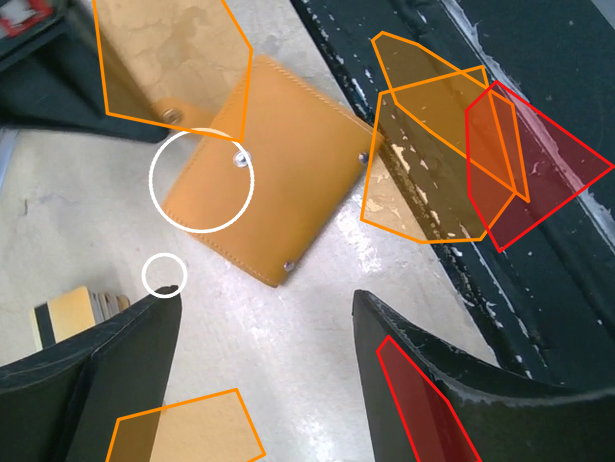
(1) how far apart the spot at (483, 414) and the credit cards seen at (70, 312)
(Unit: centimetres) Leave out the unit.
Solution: 26.7
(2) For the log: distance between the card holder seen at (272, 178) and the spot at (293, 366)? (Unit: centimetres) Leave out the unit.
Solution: 10.8
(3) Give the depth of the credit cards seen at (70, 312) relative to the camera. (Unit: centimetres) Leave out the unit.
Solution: 25.4
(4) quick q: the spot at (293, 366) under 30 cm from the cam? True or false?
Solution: True
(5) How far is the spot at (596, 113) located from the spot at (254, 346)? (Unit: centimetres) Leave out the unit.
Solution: 21.2
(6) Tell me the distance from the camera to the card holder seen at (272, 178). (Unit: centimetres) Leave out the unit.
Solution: 22.5
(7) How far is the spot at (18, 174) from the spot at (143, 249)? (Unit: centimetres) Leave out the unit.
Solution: 14.2
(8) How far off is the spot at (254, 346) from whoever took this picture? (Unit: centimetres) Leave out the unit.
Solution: 24.7
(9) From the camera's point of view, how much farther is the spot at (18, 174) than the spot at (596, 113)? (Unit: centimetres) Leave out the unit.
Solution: 12.6
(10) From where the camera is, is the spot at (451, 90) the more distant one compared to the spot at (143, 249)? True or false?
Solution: False
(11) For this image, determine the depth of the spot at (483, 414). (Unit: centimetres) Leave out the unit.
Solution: 5.5
